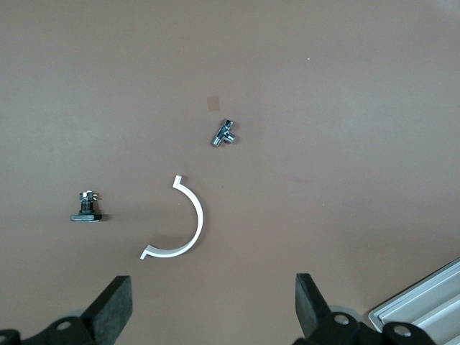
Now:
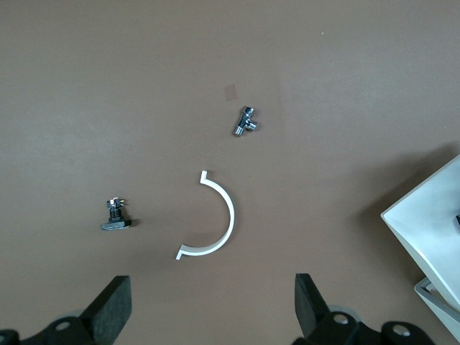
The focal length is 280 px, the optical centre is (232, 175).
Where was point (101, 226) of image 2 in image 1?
[71, 217]
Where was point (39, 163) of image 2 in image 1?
[18, 147]
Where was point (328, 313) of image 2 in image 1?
on the gripper
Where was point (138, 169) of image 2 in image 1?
[115, 166]
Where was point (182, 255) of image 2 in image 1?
[147, 255]
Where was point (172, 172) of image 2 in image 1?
[148, 173]
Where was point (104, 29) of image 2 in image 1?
[99, 26]
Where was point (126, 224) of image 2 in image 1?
[95, 218]
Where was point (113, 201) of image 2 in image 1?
[86, 194]
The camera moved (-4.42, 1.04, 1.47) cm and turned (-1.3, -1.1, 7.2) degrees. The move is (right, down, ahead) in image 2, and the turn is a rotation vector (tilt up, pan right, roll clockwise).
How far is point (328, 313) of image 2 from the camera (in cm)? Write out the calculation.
Same point in image 1: it moves with the camera, so can't triangulate
Depth by eye: about 11.2 cm
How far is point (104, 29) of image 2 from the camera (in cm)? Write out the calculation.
Same point in image 1: (99, 26)
Lens distortion: small
Corrected for the turn = (99, 26) rotated by (1.3, 1.1, -7.2) degrees = (86, 37)
Disparity in x = 86 - 104 = -18 px
Pixels from centre = 86 - 232 = -146 px
Depth = (focal length * move right - pixels from centre * move ahead) / disparity = (280 * (-4.42) - (-146) * 1.47) / (-18) = (-1237.6 - (-214.62)) / (-18) = -1022.98 / (-18) = 56.8 cm
